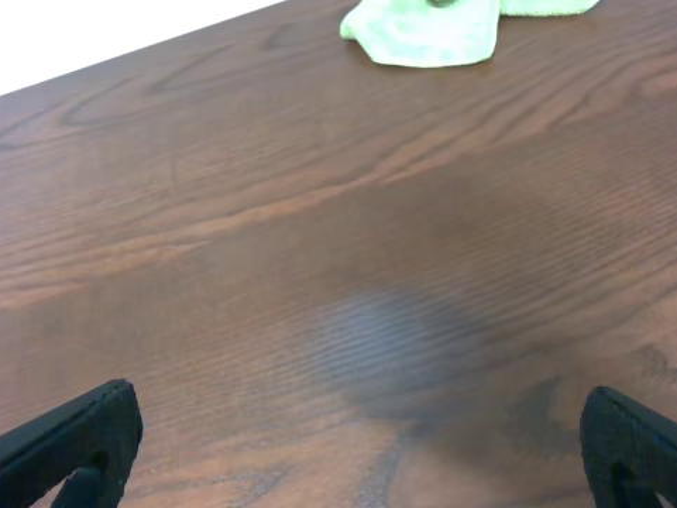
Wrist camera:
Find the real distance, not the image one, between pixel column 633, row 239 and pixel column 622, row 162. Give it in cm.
Somewhere around 6.9cm.
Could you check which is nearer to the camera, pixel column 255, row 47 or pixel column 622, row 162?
The closer one is pixel column 622, row 162.
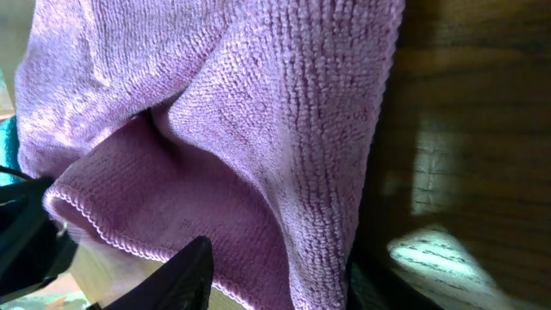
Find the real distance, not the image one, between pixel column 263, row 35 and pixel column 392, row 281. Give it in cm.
Somewhere around 6.3cm.
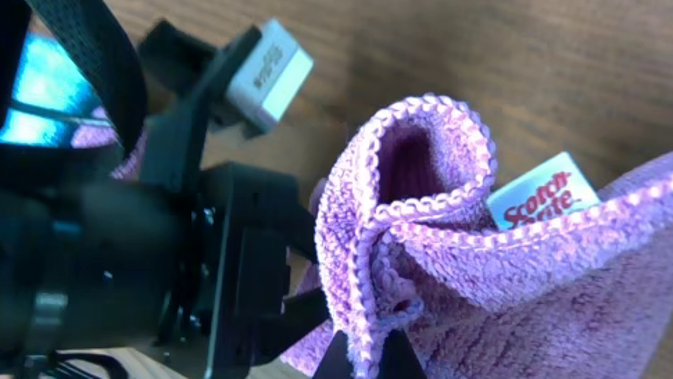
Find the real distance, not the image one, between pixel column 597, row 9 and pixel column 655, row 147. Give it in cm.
Somewhere around 8.1cm.
